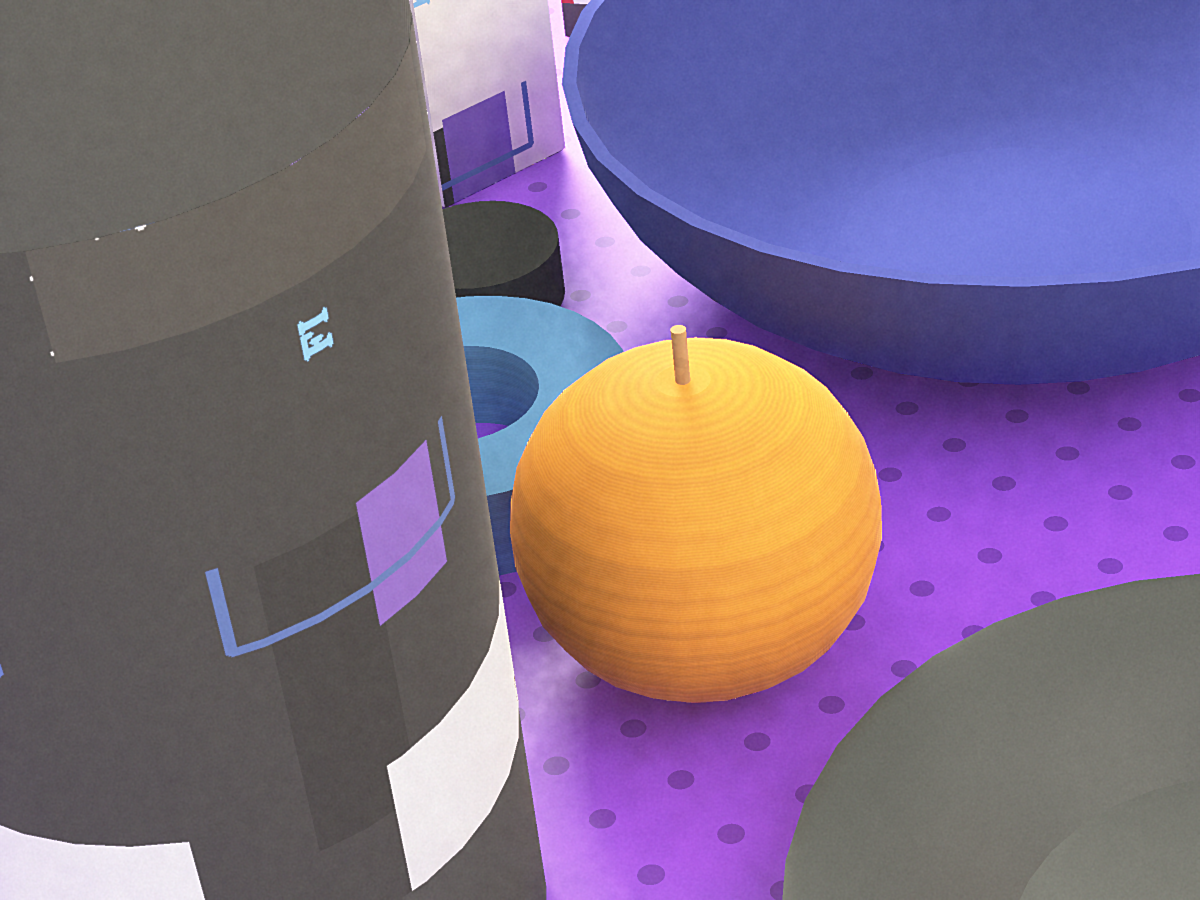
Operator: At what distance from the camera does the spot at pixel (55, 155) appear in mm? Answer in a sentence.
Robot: The camera's distance to the spot at pixel (55, 155) comes out to 258 mm.
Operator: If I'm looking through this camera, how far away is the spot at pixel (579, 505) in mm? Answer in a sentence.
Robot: The camera is separated from the spot at pixel (579, 505) by 393 mm.
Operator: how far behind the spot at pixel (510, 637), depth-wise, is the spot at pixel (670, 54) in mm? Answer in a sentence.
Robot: The range offset of the spot at pixel (670, 54) beyond the spot at pixel (510, 637) is 105 mm.
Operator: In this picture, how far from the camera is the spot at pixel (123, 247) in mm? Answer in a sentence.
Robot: The scene depth at the spot at pixel (123, 247) is 266 mm.
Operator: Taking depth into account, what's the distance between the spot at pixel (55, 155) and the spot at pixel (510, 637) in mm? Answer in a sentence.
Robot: A string stretched from the spot at pixel (55, 155) to the spot at pixel (510, 637) would measure 200 mm.
